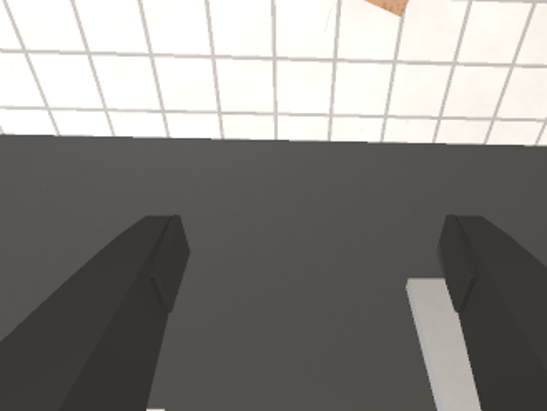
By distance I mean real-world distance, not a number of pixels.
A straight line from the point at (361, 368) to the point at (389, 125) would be 7 feet long.
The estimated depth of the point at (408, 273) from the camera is 6 feet.
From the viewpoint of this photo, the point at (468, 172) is 5 feet away.
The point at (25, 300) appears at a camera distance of 6 feet.
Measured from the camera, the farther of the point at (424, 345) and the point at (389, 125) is the point at (424, 345).
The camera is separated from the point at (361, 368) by 7 feet.
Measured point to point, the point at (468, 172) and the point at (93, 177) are 4 feet apart.
